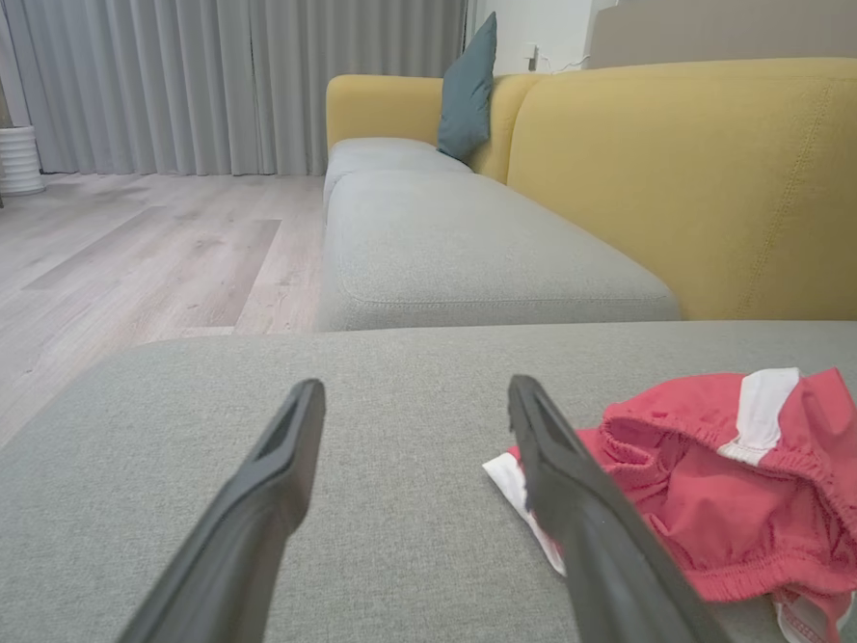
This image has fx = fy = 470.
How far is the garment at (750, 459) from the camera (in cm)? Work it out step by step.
Actual size ≈ 13.7 cm
Endpoints: (687, 377), (854, 594)
Size in the image = sqrt((854 - 687)^2 + (594 - 377)^2) = 274 px
Depth = focal length * actual size / size in the image = 470 * 13.7 / 274 = 23.5 cm
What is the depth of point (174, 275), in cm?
163.8
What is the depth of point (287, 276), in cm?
167.5
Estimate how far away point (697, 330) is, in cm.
51.0
